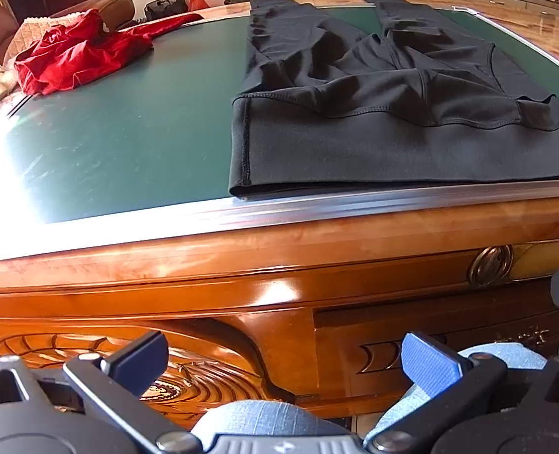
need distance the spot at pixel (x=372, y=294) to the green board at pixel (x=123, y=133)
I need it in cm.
25.8 centimeters
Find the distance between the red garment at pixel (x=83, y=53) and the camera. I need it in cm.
45.1 centimeters
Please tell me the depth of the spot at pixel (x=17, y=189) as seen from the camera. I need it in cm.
28.5 centimeters
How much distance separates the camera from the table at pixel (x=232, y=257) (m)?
0.227 meters
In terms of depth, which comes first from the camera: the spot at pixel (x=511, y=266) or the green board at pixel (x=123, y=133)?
The spot at pixel (x=511, y=266)
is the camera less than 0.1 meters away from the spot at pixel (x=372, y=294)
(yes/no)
No
